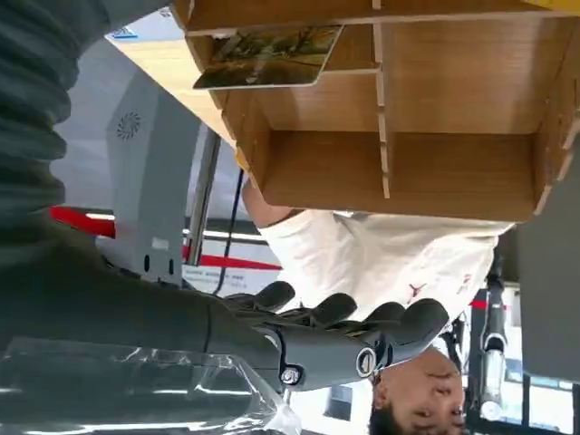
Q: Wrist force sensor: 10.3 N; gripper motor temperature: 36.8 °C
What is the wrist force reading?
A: 10.3 N
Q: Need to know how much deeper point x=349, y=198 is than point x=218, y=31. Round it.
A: 8 centimeters
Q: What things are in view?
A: Wooden compartment box, picture card, robot hand, clear plastic object, person
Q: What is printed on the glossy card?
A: It shows an outdoor scene with yellow and green foliage.
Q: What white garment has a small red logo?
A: Shirt
